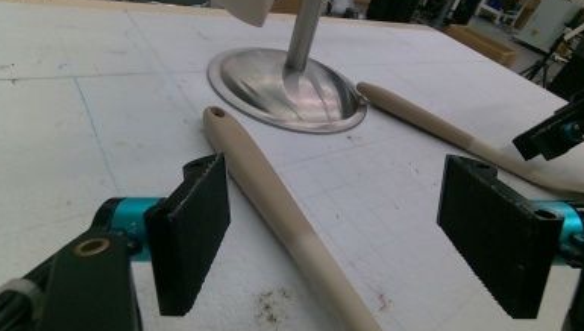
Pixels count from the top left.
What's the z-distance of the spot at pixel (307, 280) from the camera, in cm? 16.0 cm
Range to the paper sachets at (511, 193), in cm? I can't tell, because I don't see any paper sachets.
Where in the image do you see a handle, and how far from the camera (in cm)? (285, 222), 16.4 cm
